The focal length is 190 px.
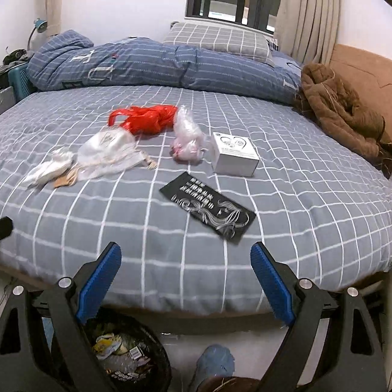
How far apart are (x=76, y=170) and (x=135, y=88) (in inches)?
25.78

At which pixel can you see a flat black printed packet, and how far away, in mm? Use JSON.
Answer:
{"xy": [207, 210], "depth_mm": 228}

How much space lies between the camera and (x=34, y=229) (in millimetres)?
167

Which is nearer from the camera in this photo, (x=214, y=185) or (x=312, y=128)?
(x=214, y=185)

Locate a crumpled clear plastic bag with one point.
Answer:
(187,135)

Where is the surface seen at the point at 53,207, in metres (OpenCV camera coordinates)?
(-0.183, 0.014, 0.189)

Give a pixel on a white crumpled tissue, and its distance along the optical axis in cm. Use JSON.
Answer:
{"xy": [48, 169], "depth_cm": 21.4}

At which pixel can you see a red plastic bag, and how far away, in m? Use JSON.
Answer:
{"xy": [144, 117], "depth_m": 0.314}

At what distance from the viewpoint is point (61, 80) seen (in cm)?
68.2

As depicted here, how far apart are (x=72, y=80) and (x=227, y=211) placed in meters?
1.06

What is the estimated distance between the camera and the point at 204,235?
207 mm

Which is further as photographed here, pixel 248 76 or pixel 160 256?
pixel 248 76

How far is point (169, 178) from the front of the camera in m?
0.26

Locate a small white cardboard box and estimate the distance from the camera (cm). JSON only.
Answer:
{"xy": [234, 152], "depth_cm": 28.3}

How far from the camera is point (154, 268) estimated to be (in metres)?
0.18

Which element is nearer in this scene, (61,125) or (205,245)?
(205,245)

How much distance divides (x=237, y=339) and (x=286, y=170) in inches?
22.54

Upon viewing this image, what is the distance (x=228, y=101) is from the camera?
26.80 inches

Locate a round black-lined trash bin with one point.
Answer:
[123, 356]

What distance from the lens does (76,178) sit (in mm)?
232

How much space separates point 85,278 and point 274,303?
0.300 feet

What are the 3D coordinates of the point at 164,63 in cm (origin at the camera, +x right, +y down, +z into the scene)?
(-13.4, -59.5, 66.9)

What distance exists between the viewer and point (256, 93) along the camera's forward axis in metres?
0.80
